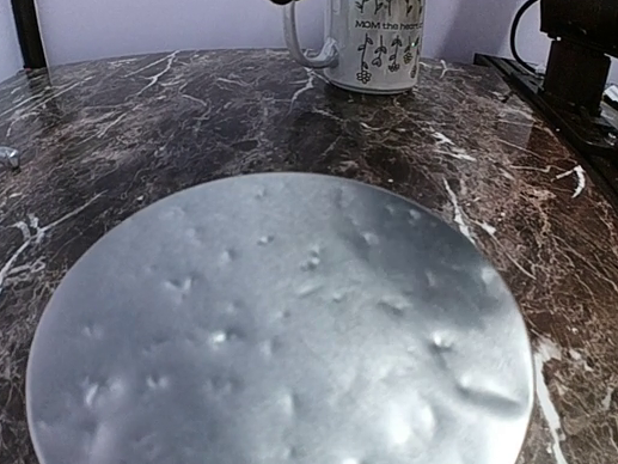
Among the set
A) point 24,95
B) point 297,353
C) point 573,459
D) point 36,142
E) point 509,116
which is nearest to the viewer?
point 297,353

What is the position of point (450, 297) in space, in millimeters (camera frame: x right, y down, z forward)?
(24, 11, 65)

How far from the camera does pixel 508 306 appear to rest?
6.3cm

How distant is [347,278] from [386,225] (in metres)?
0.016

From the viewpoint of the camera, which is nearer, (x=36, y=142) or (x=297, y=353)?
(x=297, y=353)

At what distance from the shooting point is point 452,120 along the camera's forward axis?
303 mm

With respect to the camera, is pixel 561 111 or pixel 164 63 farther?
pixel 164 63

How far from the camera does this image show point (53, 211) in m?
0.199

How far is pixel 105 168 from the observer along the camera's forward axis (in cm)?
23.7

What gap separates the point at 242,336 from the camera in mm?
59

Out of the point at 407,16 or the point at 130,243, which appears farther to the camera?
the point at 407,16

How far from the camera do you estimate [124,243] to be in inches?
2.90

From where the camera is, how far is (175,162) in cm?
24.0

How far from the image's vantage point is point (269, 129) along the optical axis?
0.909 feet

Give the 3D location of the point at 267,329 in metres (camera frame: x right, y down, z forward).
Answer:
(-0.006, 0.015, 0.060)

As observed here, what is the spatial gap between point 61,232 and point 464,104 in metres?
0.325

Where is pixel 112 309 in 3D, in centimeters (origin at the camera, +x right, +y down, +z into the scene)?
(-3.2, 1.3, 6.2)

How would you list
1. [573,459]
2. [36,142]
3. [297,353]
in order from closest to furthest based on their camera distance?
1. [297,353]
2. [573,459]
3. [36,142]

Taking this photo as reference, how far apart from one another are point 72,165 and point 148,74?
212 mm

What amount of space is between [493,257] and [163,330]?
157 millimetres

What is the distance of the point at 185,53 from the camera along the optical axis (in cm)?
48.6

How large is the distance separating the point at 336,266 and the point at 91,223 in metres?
0.167

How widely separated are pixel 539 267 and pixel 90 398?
0.184 meters
